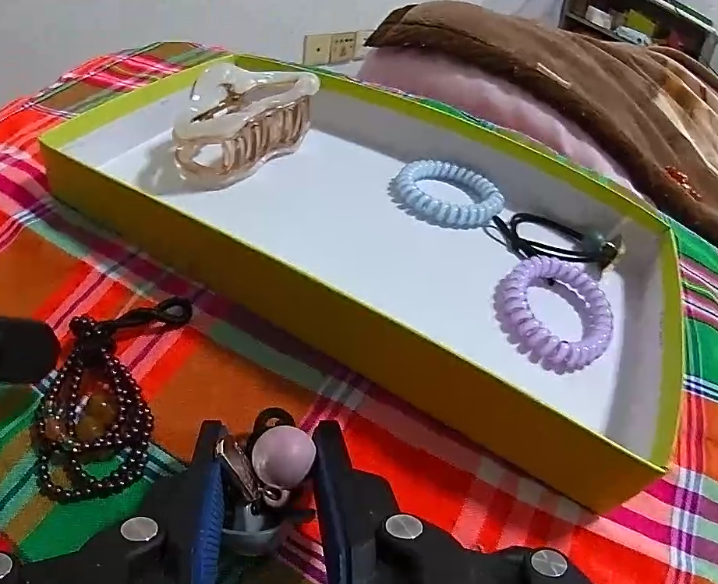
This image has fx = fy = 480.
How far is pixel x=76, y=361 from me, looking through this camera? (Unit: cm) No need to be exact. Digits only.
13
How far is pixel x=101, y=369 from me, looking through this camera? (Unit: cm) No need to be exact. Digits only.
13
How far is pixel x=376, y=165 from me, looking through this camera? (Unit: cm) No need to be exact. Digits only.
25
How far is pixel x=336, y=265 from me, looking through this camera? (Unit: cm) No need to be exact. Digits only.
19
